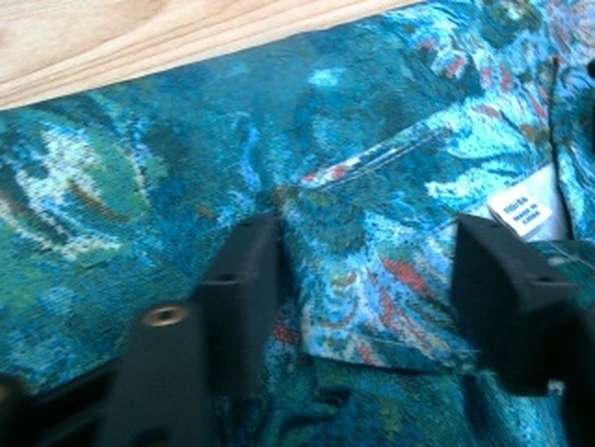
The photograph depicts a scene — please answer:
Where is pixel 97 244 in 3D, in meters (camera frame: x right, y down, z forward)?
(-0.047, 0.005, 0.098)

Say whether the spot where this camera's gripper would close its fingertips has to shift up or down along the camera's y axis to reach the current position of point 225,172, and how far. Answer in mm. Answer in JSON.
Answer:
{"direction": "up", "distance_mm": 22}

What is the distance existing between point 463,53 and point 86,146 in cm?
12.9

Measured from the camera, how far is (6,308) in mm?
87

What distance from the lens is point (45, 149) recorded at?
3.91 inches

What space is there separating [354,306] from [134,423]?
5.5cm

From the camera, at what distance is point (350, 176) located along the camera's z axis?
0.120m

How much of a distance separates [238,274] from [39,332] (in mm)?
49

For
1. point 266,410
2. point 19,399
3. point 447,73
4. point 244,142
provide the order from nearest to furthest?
1. point 19,399
2. point 266,410
3. point 244,142
4. point 447,73

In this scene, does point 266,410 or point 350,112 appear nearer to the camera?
point 266,410

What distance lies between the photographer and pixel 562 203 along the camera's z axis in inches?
5.35

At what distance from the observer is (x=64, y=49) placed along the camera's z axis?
12.8 cm

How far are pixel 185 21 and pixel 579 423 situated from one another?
0.507ft

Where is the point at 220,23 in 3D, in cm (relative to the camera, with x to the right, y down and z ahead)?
(-2.7, -7.1, 14.5)

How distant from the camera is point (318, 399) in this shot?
8.4 centimetres

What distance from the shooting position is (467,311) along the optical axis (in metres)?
0.085

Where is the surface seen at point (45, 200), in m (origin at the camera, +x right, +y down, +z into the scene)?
(-0.058, -0.005, 0.096)

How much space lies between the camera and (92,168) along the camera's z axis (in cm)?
10.1

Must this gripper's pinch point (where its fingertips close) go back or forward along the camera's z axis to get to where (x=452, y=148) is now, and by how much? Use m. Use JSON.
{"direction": "forward", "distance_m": 0.020}

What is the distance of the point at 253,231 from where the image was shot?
0.087m

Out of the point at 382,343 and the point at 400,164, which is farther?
the point at 400,164

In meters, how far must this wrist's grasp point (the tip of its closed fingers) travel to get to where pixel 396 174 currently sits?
0.031

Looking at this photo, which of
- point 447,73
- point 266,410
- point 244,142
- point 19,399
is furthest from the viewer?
point 447,73

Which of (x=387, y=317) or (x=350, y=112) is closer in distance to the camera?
(x=387, y=317)

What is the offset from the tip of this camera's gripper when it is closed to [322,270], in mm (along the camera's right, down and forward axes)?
(-12, 3, -19)

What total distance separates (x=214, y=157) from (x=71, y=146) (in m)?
0.034

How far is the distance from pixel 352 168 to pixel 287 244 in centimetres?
4.1
